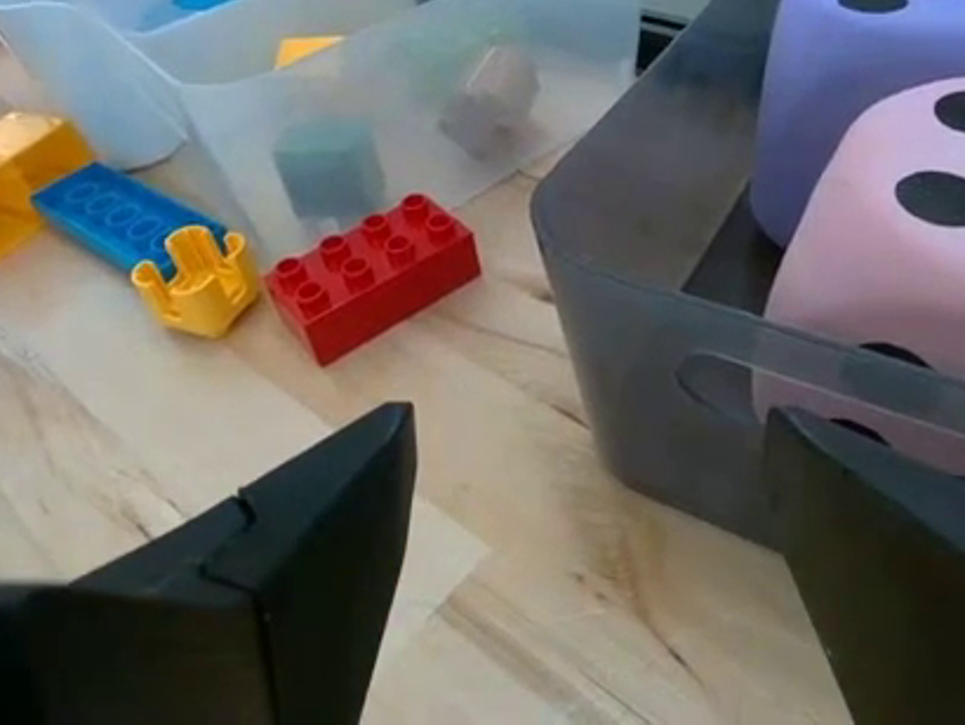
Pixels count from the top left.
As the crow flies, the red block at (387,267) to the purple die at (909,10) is 166 mm.
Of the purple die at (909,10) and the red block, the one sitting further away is the red block.
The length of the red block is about 64 mm.
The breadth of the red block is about 36 mm.
